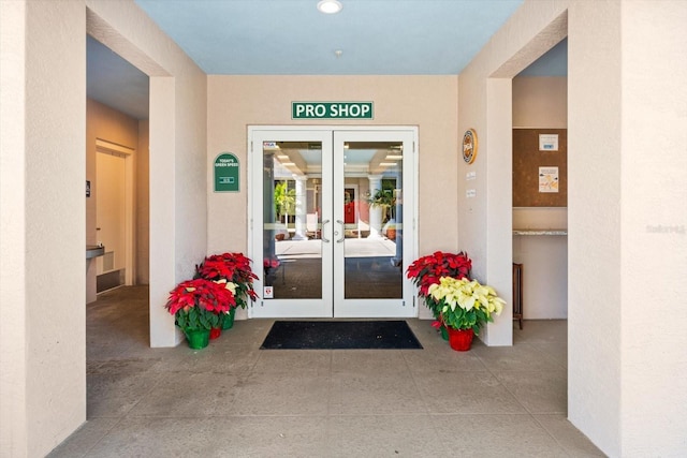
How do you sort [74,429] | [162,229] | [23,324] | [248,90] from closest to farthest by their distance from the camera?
1. [23,324]
2. [74,429]
3. [162,229]
4. [248,90]

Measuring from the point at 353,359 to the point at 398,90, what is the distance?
300 cm

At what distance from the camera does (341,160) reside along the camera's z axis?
4.53 meters

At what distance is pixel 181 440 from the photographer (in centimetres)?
214

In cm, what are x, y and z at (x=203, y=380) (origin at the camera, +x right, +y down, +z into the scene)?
(-105, 114, 290)

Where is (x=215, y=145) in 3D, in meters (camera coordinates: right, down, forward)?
(-1.48, -0.96, 4.45)

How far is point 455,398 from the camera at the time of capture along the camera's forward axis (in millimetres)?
2619

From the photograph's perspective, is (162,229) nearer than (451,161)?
Yes

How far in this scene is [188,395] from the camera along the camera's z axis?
2.66 meters

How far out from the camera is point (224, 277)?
3871 millimetres

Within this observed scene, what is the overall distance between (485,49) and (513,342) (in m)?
2.80

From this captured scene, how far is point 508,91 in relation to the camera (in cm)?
361

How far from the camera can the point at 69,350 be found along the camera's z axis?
217 centimetres

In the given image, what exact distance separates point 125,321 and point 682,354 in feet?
16.1

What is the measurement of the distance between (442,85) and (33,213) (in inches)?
158

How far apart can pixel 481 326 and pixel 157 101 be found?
3669 mm

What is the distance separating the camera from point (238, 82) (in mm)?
4426

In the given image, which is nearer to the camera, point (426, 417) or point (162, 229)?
point (426, 417)

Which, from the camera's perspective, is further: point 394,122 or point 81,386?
point 394,122

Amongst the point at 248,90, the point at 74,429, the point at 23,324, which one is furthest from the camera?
the point at 248,90

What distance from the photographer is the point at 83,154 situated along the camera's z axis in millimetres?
2336

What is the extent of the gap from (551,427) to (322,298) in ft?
9.04

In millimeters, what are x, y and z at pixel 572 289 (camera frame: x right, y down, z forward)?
(1361, 357, 2295)
